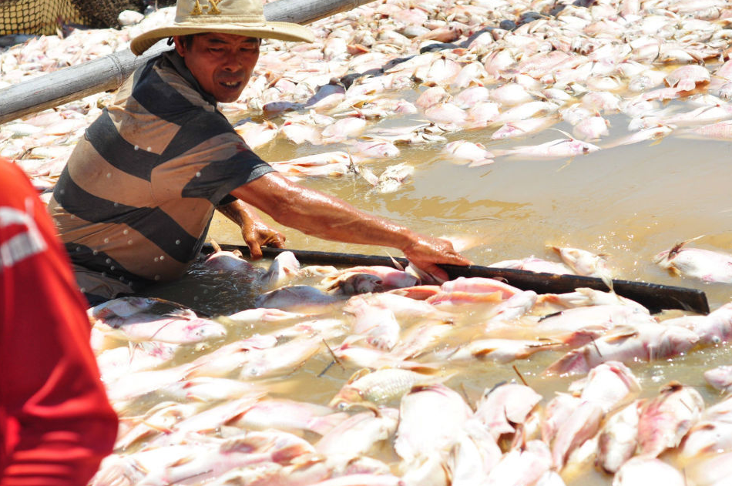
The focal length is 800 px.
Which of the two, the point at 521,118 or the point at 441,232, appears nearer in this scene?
the point at 441,232

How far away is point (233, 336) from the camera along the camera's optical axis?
300 centimetres

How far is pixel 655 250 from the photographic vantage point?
324 cm

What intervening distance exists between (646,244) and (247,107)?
3912 millimetres

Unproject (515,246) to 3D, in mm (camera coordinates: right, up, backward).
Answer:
(655, -17, -3522)

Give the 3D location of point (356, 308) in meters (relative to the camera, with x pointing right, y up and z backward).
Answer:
(-0.04, -0.25, -3.05)

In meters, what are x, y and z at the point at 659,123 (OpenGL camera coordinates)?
(1.69, 0.69, -4.61)

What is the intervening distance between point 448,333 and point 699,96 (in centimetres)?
303

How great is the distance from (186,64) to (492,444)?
1.93 meters

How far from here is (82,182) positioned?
3244mm

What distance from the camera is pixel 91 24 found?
9163 millimetres

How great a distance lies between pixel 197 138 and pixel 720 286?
77.5 inches

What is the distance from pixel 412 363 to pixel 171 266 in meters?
1.43

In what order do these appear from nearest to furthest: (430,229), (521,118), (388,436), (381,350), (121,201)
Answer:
(388,436) < (381,350) < (121,201) < (430,229) < (521,118)

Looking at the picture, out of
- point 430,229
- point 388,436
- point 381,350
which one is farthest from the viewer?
point 430,229

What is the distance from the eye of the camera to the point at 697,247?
319 cm

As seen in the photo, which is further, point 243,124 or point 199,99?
point 243,124

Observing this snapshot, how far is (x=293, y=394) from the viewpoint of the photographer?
2498mm

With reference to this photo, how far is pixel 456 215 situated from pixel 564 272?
2.98 ft

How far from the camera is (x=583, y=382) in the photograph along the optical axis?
2.27 metres

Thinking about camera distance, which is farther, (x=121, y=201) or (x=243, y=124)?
(x=243, y=124)

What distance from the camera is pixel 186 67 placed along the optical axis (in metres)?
3.15

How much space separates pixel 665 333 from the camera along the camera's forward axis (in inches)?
94.5
